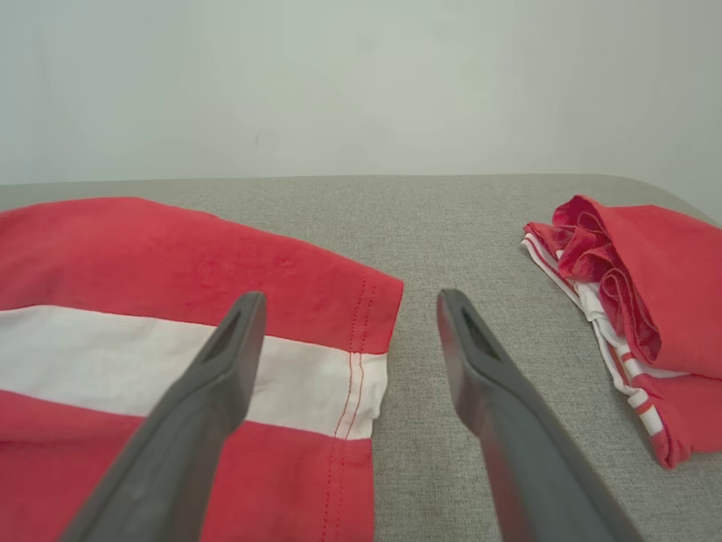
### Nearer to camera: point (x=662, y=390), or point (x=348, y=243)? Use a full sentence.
Point (x=662, y=390) and point (x=348, y=243) differ in depth, and the closer of them is point (x=662, y=390).

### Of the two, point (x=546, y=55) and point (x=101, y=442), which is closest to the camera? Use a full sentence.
Depth-wise, of point (x=546, y=55) and point (x=101, y=442), the nearer is point (x=101, y=442).

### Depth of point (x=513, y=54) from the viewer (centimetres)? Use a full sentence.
In camera coordinates, point (x=513, y=54) has a depth of 57.2 centimeters.

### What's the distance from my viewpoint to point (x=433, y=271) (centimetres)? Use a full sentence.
Point (x=433, y=271) lies at roughly 29.4 centimeters from the camera.

